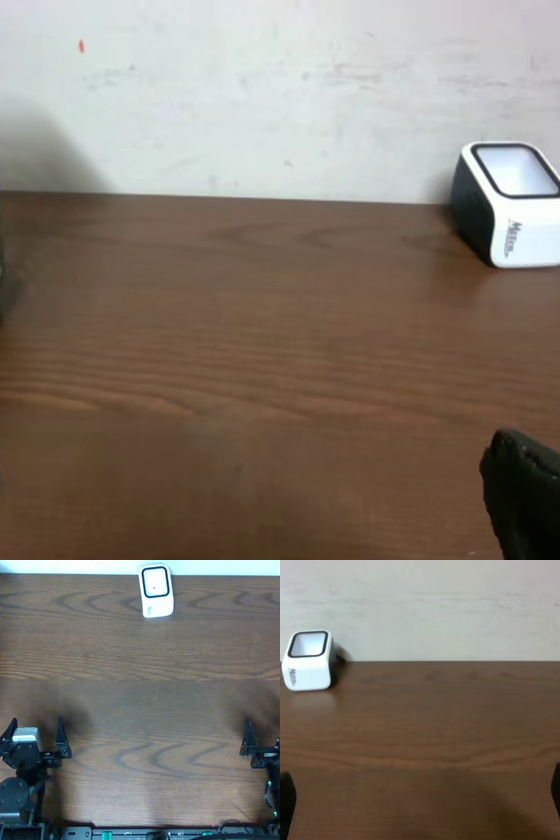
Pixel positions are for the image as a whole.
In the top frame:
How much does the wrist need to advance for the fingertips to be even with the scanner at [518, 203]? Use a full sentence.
Ignoring sideways offset, the scanner at [518, 203] is ahead of the fingertips along the gripper's pointing direction by 14.4 inches.

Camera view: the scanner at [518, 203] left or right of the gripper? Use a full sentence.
In this image, the scanner at [518, 203] sits on the gripper's right.

